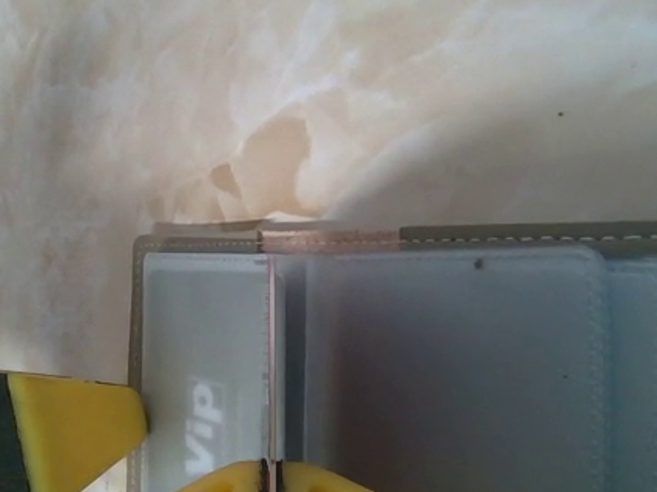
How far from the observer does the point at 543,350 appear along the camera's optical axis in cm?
9.2

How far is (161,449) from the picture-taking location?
0.549ft

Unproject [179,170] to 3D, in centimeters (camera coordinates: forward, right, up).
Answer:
(18.3, -4.6, 2.3)

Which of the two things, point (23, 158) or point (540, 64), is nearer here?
point (540, 64)

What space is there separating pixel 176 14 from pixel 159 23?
0.035 feet

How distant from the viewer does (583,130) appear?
10.0 centimetres

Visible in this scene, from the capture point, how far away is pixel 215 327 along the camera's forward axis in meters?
0.153

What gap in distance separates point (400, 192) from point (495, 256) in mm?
30

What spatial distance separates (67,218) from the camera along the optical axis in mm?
244

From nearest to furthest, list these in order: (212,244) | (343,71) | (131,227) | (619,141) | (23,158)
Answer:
(619,141)
(343,71)
(212,244)
(131,227)
(23,158)

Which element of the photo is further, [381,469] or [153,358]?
[153,358]

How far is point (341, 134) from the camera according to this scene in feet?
0.448

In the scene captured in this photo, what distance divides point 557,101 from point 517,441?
0.055m

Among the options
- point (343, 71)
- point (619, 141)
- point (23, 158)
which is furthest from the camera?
point (23, 158)

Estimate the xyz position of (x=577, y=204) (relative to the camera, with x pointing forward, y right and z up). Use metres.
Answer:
(0.100, 0.039, 0.007)

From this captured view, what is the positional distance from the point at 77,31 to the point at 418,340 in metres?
0.206

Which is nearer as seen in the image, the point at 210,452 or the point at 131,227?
the point at 210,452

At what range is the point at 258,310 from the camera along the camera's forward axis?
142 millimetres

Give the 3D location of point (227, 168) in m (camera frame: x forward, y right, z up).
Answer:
(0.166, -0.028, 0.021)

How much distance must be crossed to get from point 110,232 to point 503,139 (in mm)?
152

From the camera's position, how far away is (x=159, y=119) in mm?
192

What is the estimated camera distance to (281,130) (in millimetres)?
151
